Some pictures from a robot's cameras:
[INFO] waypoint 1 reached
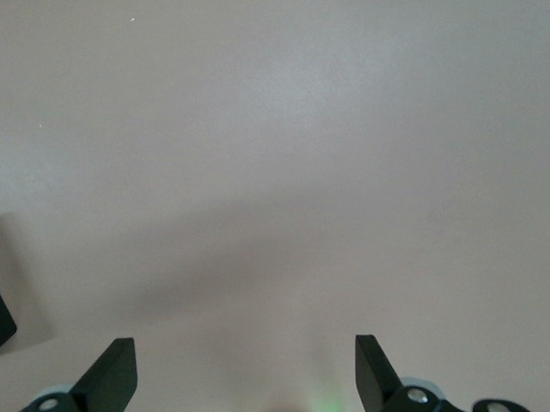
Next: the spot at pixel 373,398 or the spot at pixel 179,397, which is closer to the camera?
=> spot at pixel 373,398
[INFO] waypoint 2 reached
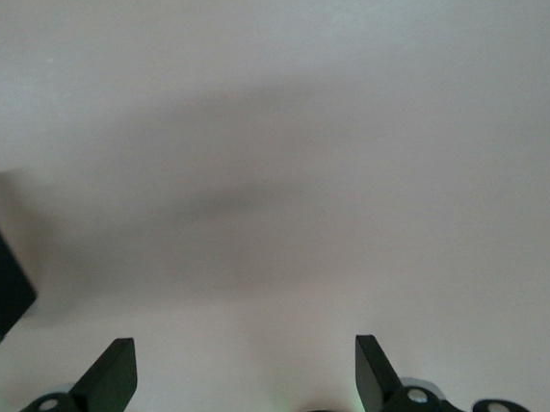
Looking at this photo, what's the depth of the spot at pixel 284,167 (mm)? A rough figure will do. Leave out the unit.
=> 503
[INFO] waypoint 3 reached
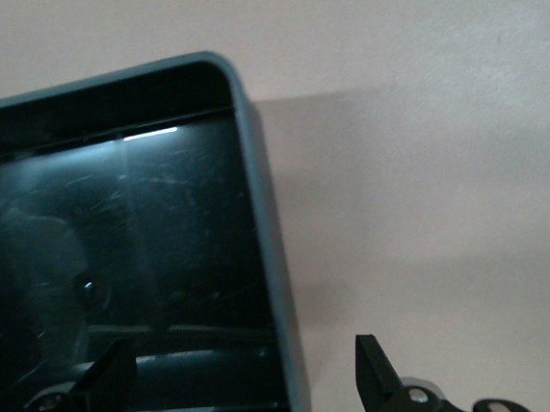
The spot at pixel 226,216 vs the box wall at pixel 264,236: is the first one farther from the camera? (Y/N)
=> Y.
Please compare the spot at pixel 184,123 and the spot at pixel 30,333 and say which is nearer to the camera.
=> spot at pixel 184,123
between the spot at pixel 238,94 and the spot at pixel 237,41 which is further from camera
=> spot at pixel 237,41
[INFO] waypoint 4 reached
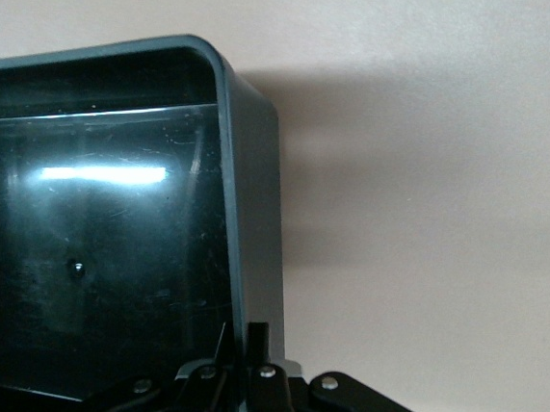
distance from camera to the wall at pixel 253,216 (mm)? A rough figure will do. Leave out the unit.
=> 152
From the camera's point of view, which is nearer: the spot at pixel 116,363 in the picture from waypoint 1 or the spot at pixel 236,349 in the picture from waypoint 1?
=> spot at pixel 116,363 in the picture from waypoint 1
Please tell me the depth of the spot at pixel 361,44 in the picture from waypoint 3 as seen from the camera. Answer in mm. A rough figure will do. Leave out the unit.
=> 224
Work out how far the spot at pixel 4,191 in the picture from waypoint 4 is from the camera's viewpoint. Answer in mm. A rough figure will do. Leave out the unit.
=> 272
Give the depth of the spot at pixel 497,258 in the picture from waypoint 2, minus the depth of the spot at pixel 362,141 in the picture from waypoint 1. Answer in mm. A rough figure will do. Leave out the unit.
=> -109
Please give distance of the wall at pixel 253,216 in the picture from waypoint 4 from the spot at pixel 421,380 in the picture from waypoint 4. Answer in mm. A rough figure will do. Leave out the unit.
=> 225
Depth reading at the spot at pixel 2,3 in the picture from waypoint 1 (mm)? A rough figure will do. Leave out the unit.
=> 595
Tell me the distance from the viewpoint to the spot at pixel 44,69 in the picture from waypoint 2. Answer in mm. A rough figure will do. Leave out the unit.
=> 475
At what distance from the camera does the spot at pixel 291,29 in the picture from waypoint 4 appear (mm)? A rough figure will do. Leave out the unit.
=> 220
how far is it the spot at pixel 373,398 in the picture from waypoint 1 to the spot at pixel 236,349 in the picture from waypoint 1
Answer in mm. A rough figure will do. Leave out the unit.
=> 633
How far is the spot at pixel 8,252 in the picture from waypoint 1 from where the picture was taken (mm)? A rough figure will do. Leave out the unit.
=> 671
